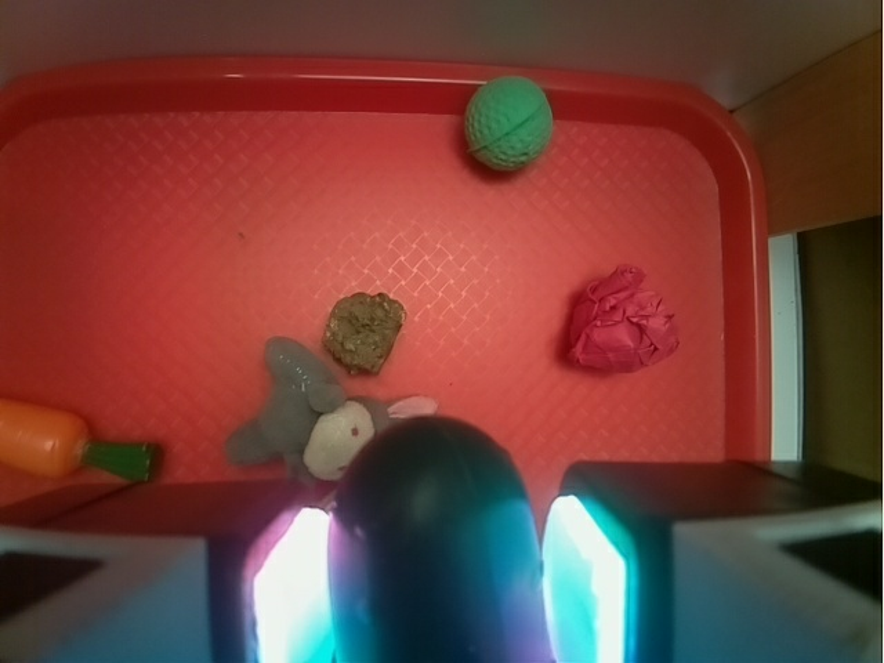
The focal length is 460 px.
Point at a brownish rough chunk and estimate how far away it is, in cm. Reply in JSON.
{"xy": [365, 329], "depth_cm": 19.0}
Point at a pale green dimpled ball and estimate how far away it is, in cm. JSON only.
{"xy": [506, 122], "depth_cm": 18.6}
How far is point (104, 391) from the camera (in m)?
0.196
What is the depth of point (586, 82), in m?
0.208
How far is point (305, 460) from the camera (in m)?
0.182
